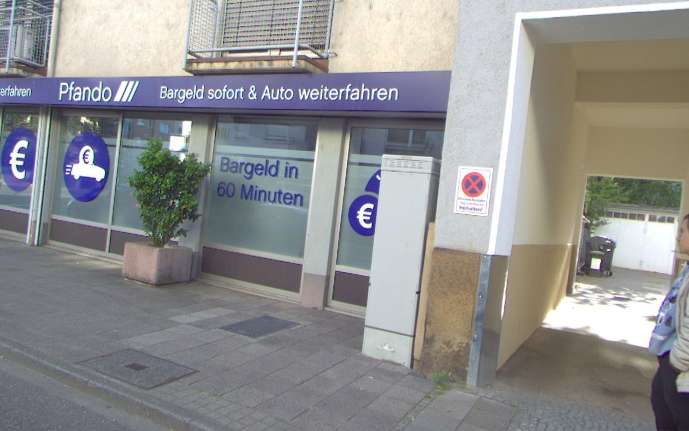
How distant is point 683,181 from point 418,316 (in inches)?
441

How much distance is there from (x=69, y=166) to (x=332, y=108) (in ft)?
18.6

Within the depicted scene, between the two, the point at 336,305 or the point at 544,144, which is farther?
the point at 336,305

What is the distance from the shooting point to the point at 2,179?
10.2 meters

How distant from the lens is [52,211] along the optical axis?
958 centimetres

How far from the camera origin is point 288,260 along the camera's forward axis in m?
7.23

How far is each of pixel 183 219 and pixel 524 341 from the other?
4823 mm

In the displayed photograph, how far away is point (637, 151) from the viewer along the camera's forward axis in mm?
13187

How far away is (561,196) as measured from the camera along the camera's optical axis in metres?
9.01

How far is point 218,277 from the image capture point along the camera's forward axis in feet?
25.4

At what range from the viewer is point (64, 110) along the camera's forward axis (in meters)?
9.36

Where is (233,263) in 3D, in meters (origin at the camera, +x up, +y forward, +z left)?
(-0.67, 7.65, 1.62)

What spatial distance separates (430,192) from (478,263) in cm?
76

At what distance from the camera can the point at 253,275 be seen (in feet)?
24.6

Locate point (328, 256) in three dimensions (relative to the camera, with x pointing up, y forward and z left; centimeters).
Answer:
(-52, 687, 20)

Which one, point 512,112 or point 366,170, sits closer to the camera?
point 512,112

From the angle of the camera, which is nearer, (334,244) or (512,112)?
(512,112)

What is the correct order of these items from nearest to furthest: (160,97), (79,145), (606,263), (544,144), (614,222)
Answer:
(544,144) → (160,97) → (79,145) → (606,263) → (614,222)

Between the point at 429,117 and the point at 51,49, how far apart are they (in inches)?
288

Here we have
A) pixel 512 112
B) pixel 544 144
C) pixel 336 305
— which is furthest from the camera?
pixel 336 305

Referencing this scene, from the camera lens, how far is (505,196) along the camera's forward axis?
4.58 meters

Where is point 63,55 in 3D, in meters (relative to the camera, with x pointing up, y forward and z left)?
(2.77, 9.49, 5.07)

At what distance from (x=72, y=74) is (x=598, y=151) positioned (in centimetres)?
1206
